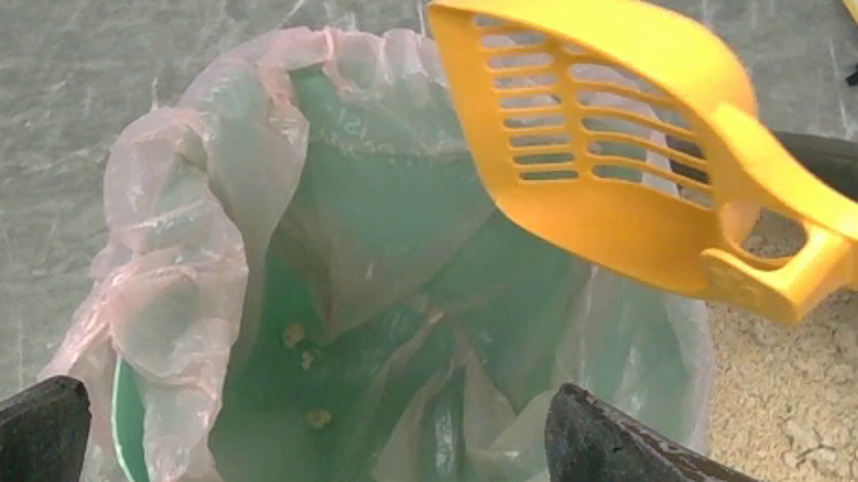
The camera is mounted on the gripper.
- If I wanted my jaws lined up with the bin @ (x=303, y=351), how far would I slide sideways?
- Left: 0.023 metres
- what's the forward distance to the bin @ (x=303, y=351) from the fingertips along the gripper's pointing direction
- 0.217 metres
